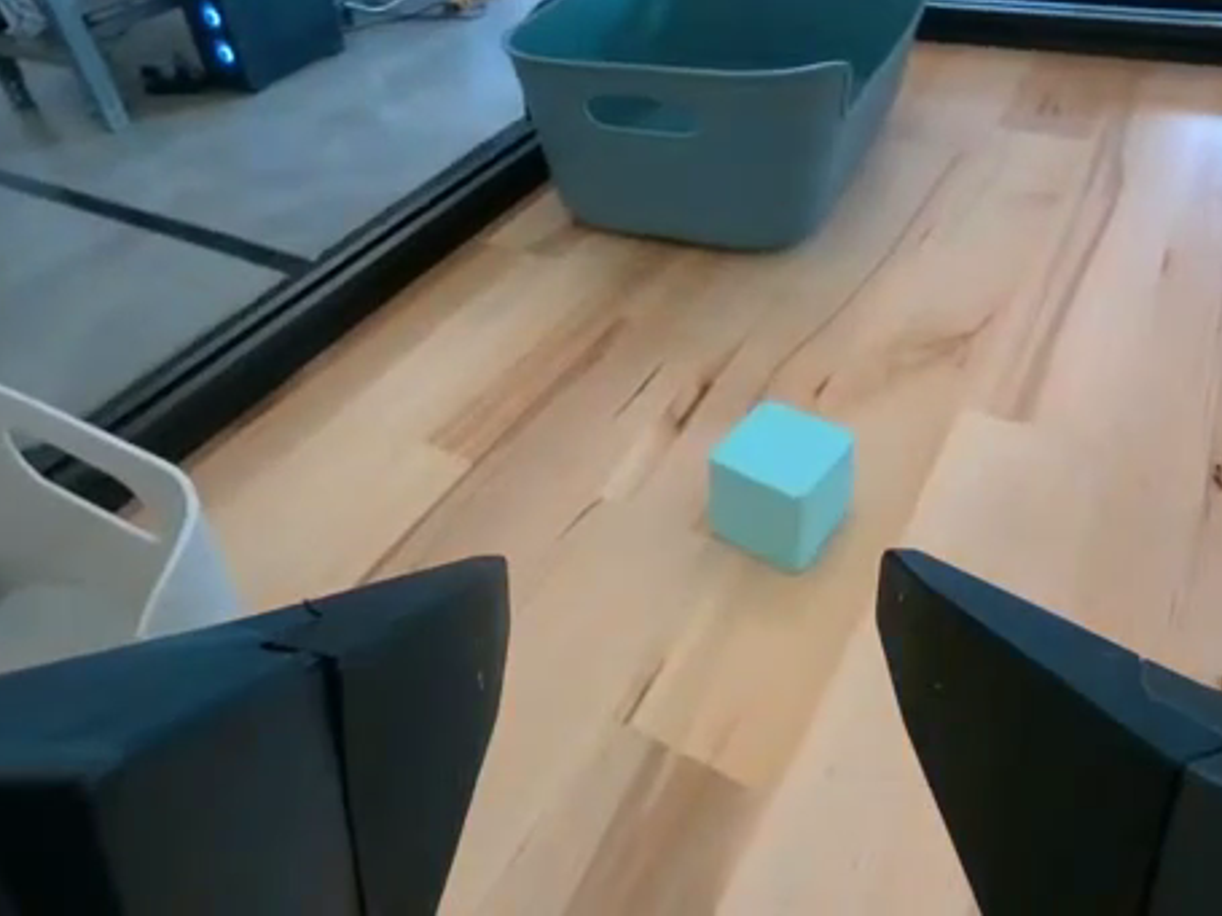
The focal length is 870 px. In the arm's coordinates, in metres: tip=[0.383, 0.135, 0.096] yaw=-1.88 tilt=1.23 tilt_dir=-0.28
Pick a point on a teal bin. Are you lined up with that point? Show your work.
Teal bin: pixel (729, 81)
Spot straight below the gripper: below the picture
Offset right in the picture ≈ 0.031 m
Offset up in the picture ≈ 0.239 m
Picture right, in the arm's axes = (cos(yaw), sin(yaw)) = (cos(-1.88), sin(-1.88)) = (-0.304, -0.953)
Picture up, in the arm's axes = (-sin(yaw), cos(yaw)) = (0.953, -0.304)
Move = offset right · picture right + offset up · picture up = 0.031 · (-0.304, -0.953) + 0.239 · (0.953, -0.304) = (0.218, -0.102) m
New position = tip + move = (0.383, 0.135) + (0.218, -0.102) = (0.601, 0.033) m
Length of the move = √(0.218² + (-0.102)²) = 0.241 m
Lined up (within 0.02 m)? 0.241 ≥ 0.02, so no
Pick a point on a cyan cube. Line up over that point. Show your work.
Cyan cube: pixel (782, 455)
Spot straight below the gripper: below the picture
Offset right in the picture ≈ 0.030 m
Offset up in the picture ≈ 0.104 m
Picture right, in the arm's axes = (cos(yaw), sin(yaw)) = (cos(-1.88), sin(-1.88)) = (-0.304, -0.953)
Picture up, in the arm's axes = (-sin(yaw), cos(yaw)) = (0.953, -0.304)
Move = offset right · picture right + offset up · picture up = 0.030 · (-0.304, -0.953) + 0.104 · (0.953, -0.304) = (0.090, -0.060) m
New position = tip + move = (0.383, 0.135) + (0.090, -0.060) = (0.473, 0.075) m
Length of the move = √(0.090² + (-0.060)²) = 0.108 m
Lined up before moving (within 0.02 m)? 0.108 ≥ 0.02, so no
